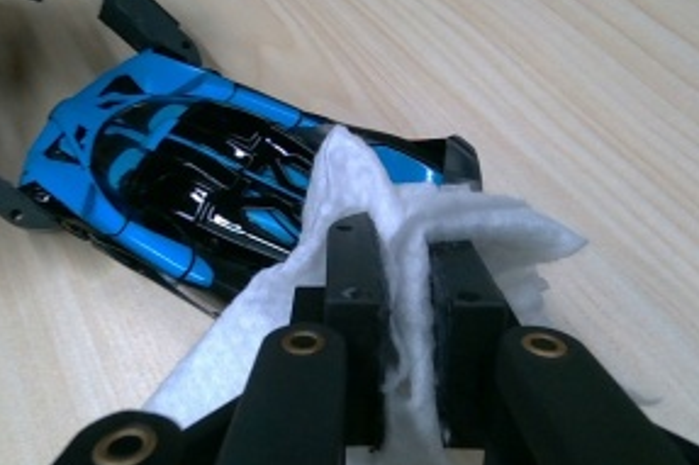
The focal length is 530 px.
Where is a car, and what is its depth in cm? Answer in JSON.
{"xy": [169, 166], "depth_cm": 15.3}
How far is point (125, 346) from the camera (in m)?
0.15
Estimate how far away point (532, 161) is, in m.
0.17
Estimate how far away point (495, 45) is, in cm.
19.6
